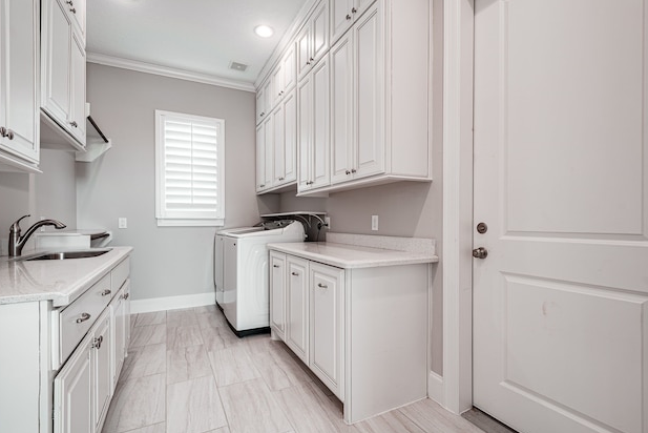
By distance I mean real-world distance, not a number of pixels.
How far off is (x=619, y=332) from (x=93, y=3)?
3993 mm

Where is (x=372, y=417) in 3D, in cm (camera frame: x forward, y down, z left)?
(166, 106, -25)

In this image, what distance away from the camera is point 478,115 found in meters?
1.70

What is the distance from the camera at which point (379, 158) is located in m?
1.80

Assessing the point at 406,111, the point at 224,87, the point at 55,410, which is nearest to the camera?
the point at 55,410

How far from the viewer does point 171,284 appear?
3.68m

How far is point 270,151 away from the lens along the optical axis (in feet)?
11.8

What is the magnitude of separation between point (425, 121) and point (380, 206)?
0.67 metres

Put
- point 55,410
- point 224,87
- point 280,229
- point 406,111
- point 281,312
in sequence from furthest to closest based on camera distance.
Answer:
1. point 224,87
2. point 280,229
3. point 281,312
4. point 406,111
5. point 55,410

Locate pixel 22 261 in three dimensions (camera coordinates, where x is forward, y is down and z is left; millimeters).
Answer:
(1633, 236, 1595)

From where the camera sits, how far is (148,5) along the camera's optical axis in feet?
8.48

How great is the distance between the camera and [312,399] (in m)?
1.82

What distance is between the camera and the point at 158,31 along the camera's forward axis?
9.65 ft

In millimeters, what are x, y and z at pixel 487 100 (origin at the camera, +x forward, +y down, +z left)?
(1658, -614, -866)

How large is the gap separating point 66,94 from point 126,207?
1.95 m

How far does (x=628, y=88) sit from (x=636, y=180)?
0.34 m

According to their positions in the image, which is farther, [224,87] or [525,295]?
[224,87]

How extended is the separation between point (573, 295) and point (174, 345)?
8.99 ft

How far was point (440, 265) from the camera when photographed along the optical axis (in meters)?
1.77

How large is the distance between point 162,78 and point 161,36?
724mm

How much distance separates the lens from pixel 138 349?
8.26ft

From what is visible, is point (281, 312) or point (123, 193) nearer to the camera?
point (281, 312)

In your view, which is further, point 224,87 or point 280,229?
point 224,87
